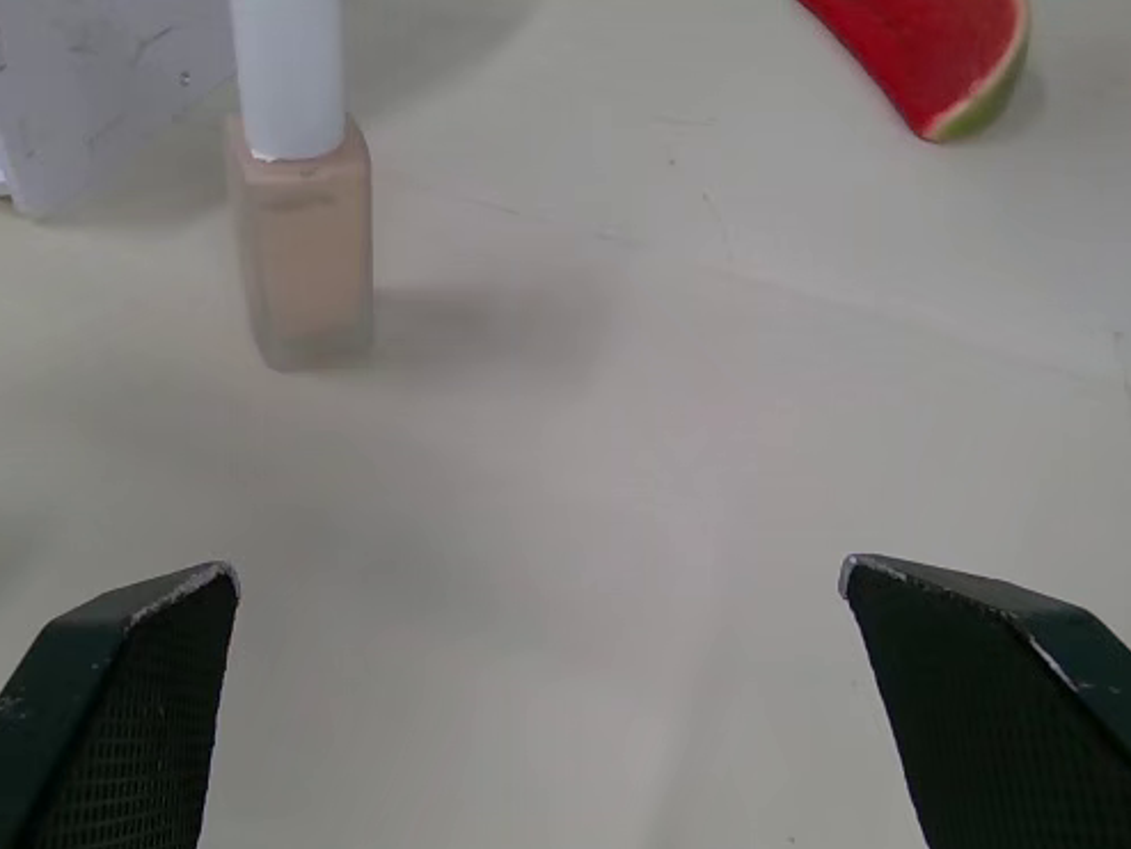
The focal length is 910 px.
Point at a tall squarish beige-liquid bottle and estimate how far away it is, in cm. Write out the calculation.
Location: (298, 172)
Opposite edges: (227, 171), (368, 158)
Size in pixels = √((368 − 227)² + (171 − 158)²) = 142 px
Physical size ≈ 3.4 cm
Distance from the camera = focal length × physical size / size in pixels = 910 × 3.4 / 142 = 21.8 cm
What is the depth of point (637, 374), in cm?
26.0
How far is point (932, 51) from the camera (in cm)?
35.8
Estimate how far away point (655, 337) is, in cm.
27.0
